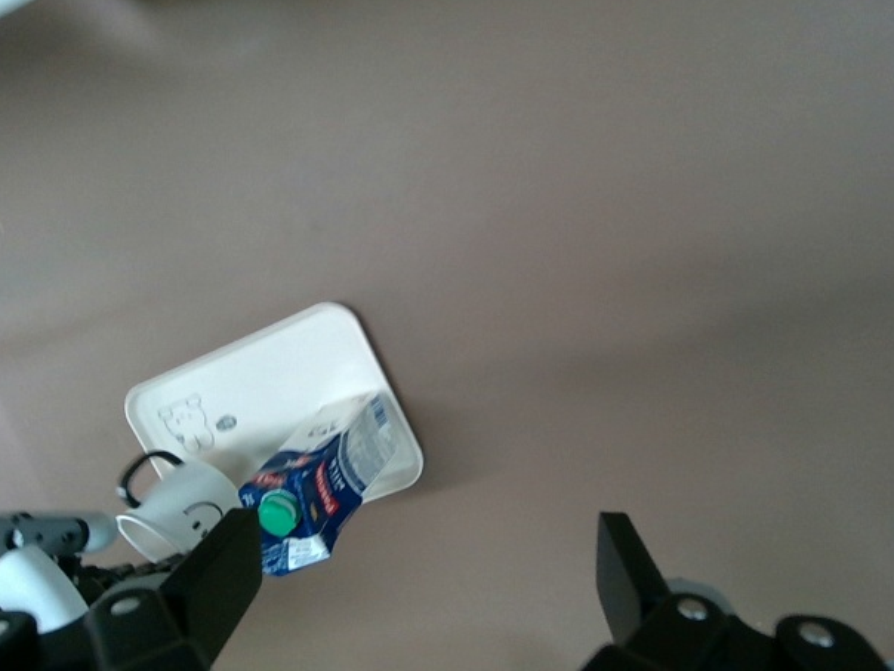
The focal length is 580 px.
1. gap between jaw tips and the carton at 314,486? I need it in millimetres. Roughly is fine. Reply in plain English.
The carton at 314,486 lies roughly 320 mm from the fingertips.
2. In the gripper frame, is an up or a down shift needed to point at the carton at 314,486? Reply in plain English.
In the gripper frame, pointing straight at the carton at 314,486 requires the gripper to move down.
